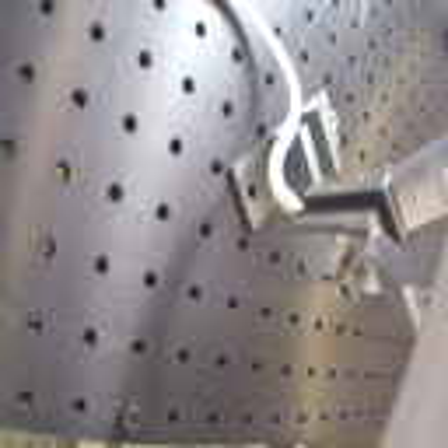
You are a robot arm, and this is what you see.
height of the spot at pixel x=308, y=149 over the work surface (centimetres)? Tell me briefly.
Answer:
The spot at pixel x=308, y=149 is 2.9 cm above the work surface.
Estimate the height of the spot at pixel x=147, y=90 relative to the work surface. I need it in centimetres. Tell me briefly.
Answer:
The spot at pixel x=147, y=90 is 0.0 cm above the work surface.
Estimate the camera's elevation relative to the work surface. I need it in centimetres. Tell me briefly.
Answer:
The lens's height over the work surface is 15.6 cm.
